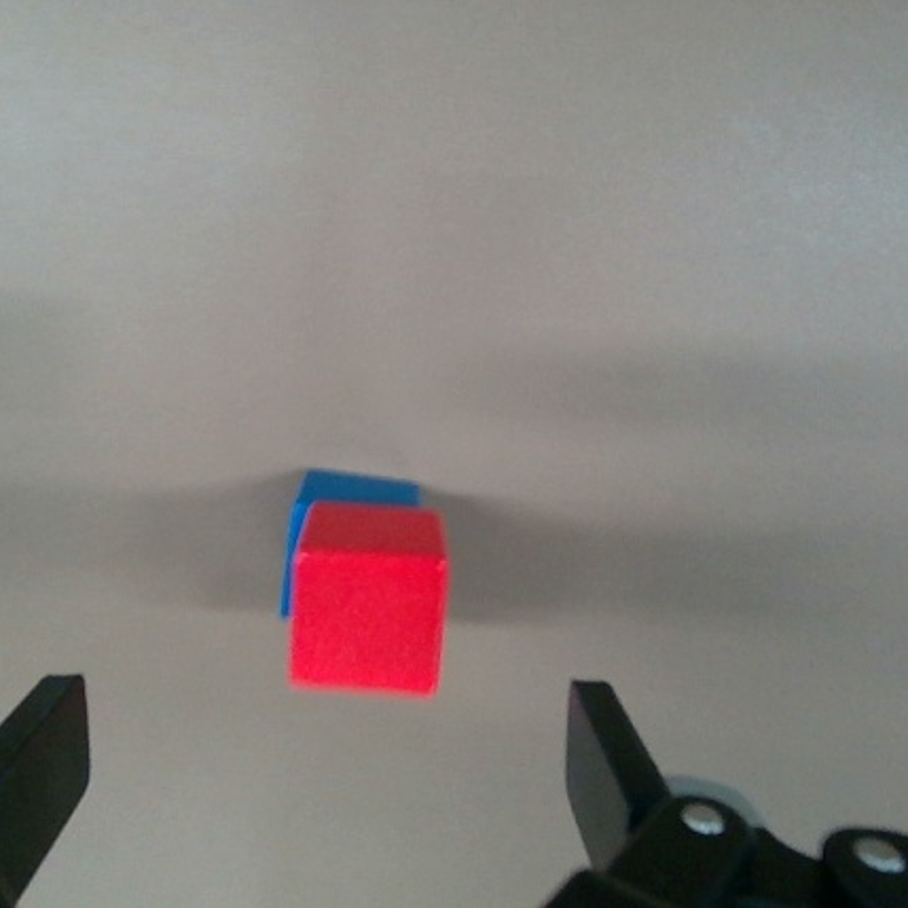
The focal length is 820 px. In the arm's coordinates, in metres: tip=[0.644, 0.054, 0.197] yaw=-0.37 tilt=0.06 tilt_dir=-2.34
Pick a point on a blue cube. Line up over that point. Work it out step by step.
Blue cube: at (354, 494)
Spot straight below the gripper: (371, 463)
Gap right in the image ≈ -0.007 m
Gap up in the image ≈ -0.010 m
Image right, in the arm's axes = (cos(yaw), sin(yaw)) = (cos(-0.37), sin(-0.37)) = (0.932, -0.362)
Image up, in the arm's axes = (-sin(yaw), cos(yaw)) = (0.362, 0.932)
Move = gap right · image right + gap up · image up = -0.007 · (0.932, -0.362) + (-0.010) · (0.362, 0.932) = (-0.010, -0.007) m
Goal = tip + move = (0.644, 0.054) + (-0.010, -0.007) = (0.634, 0.047) m
Length of the move = √((-0.010)² + (-0.007)²) = 0.012 m
Lined up to begin with (within 0.02 m)? 0.012 < 0.02, so yes
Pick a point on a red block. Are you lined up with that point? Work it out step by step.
Red block: at (367, 597)
Spot straight below the gripper: (371, 463)
Gap right in the image ≈ 0.002 m
Gap up in the image ≈ -0.022 m
Image right, in the arm's axes = (cos(yaw), sin(yaw)) = (cos(-0.37), sin(-0.37)) = (0.932, -0.362)
Image up, in the arm's axes = (-sin(yaw), cos(yaw)) = (0.362, 0.932)
Move = gap right · image right + gap up · image up = 0.002 · (0.932, -0.362) + (-0.022) · (0.362, 0.932) = (-0.006, -0.021) m
Goal = tip + move = (0.644, 0.054) + (-0.006, -0.021) = (0.638, 0.033) m
Length of the move = √((-0.006)² + (-0.021)²) = 0.022 m
Lined up (within 0.02 m)? 0.022 ≥ 0.02, so no
